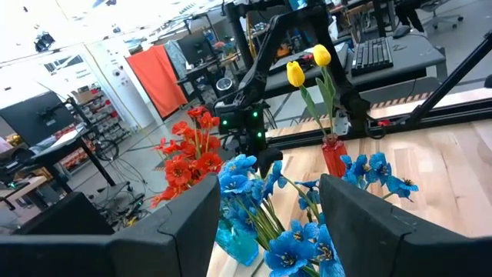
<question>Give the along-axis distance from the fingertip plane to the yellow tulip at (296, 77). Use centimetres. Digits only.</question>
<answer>38.9</answer>
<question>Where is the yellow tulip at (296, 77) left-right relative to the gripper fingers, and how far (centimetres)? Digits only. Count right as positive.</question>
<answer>8.0</answer>
